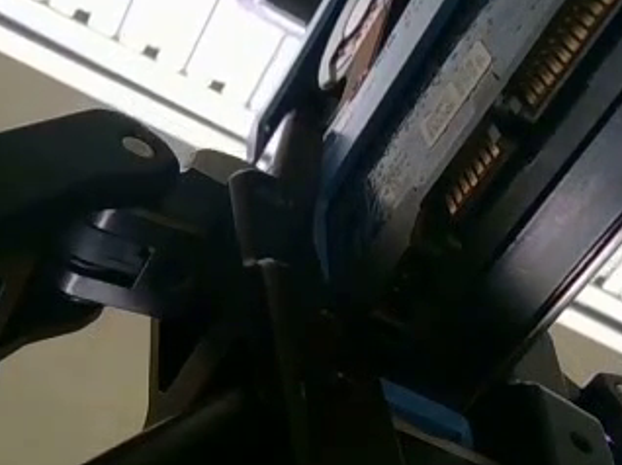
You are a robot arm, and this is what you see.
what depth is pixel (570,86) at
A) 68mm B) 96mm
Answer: B
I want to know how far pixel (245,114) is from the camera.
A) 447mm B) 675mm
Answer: A
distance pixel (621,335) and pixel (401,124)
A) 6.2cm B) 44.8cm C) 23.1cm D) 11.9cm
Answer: B
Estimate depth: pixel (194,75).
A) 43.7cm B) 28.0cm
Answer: A
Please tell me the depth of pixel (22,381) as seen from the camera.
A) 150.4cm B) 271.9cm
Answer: A
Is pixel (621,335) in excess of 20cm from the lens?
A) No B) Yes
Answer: B
